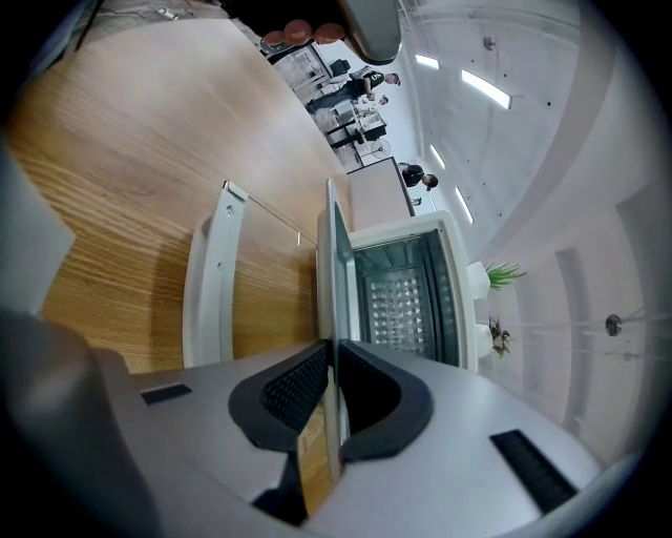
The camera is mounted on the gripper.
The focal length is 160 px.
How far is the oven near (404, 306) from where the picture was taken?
Roughly 0.444 m from the viewpoint.
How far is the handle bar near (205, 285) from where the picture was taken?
Roughly 0.098 m from the viewpoint.
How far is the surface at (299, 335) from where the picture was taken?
Roughly 0.249 m from the viewpoint.
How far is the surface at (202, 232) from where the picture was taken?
Roughly 0.132 m from the viewpoint.
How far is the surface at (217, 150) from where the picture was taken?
Roughly 0.157 m from the viewpoint.
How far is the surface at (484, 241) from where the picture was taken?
Roughly 3.423 m from the viewpoint.
